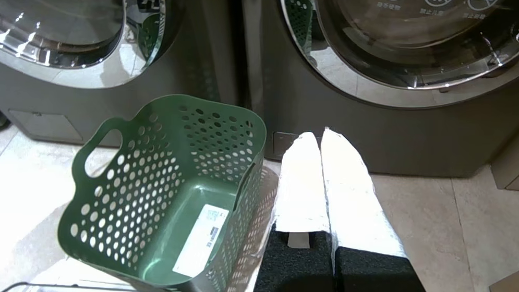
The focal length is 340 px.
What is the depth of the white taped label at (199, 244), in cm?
85.7
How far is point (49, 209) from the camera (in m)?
0.936
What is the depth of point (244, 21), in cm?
66.5
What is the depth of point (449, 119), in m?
0.785
